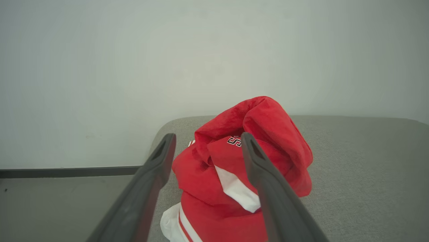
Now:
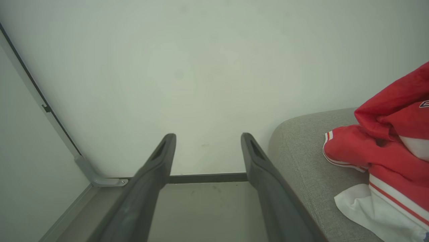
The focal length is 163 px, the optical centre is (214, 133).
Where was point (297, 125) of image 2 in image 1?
[175, 128]
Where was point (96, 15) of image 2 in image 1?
out of view
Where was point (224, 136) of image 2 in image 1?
[111, 127]
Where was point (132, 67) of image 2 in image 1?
out of view
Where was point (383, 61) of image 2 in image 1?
[259, 79]
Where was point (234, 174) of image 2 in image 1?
[126, 167]
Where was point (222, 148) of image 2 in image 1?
[109, 140]
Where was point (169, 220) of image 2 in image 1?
[36, 221]
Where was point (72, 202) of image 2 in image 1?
out of view
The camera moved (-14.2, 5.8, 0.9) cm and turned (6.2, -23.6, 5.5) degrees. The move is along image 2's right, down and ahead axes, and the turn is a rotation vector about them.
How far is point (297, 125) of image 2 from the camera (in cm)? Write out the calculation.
In image 1: (175, 128)
Lens distortion: small
Without the rotation = (175, 128) rotated by (-6.2, 23.6, -5.5) degrees = (244, 146)
Shift in x = 244 − 297 = -53 px
Pixels from centre = 244 − 214 = 30 px
Depth = (focal length × move right − pixels from centre × move ahead) ÷ shift = (163 × (-14.2) − 30 × 0.9) ÷ (-53) = (-2314.6 − 27) ÷ (-53) = -2341.6 ÷ (-53) = 44.2 cm
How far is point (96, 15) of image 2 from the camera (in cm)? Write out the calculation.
In image 1: out of view, so can't triangulate
Depth by eye ≈ 48.5 cm
